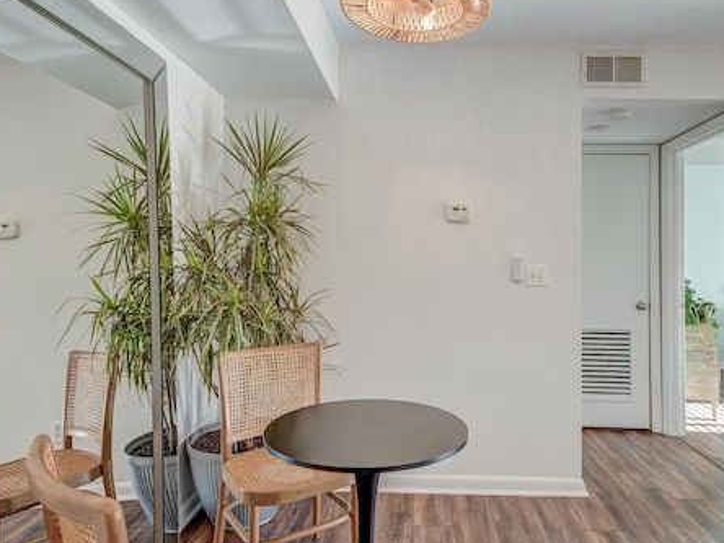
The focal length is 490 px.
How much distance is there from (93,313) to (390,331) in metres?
1.44

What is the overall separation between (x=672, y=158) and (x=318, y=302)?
8.87 ft

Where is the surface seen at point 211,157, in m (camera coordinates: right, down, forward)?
(-0.77, -0.59, 2.62)

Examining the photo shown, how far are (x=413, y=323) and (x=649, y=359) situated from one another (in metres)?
2.04

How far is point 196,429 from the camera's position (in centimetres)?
247

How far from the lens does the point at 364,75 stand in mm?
2661

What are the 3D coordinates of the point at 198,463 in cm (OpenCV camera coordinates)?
(-70, 83, 219)

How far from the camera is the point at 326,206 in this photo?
268cm

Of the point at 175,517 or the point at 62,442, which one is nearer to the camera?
the point at 62,442

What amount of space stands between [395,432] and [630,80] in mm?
2290

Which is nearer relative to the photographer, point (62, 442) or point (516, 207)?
point (62, 442)

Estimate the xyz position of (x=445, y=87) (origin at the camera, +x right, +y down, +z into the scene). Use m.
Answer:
(0.46, -0.99, 2.62)

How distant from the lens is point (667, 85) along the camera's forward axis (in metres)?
2.52

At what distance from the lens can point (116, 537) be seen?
2.55 ft

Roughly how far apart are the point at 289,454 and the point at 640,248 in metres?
3.20

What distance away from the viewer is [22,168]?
1.34 meters

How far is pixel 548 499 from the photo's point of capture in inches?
97.4

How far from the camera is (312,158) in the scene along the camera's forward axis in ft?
8.81

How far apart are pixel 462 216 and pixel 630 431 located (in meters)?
2.25

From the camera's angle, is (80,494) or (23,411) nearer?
(80,494)

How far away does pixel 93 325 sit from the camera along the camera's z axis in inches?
65.2

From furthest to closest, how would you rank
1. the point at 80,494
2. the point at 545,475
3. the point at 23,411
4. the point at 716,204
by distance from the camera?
1. the point at 716,204
2. the point at 545,475
3. the point at 23,411
4. the point at 80,494

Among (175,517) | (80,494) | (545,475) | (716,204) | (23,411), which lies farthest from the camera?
(716,204)
